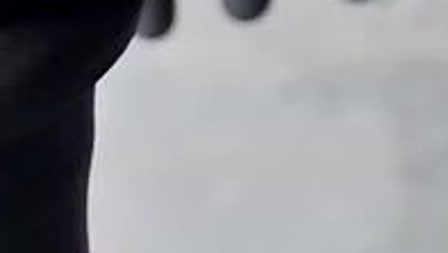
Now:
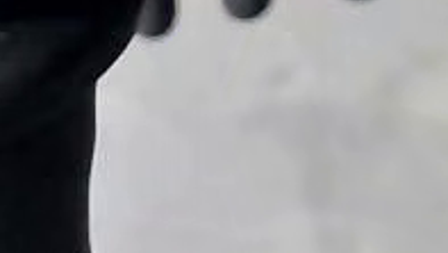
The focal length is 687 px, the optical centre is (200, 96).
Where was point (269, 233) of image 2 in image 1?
[405, 156]
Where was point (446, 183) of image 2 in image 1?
out of view
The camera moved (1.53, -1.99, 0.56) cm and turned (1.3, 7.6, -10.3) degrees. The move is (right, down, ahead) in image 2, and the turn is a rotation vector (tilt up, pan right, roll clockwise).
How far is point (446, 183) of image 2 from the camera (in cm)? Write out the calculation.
Same point in image 1: out of view, so can't triangulate
Depth by eye ≈ 49.1 cm
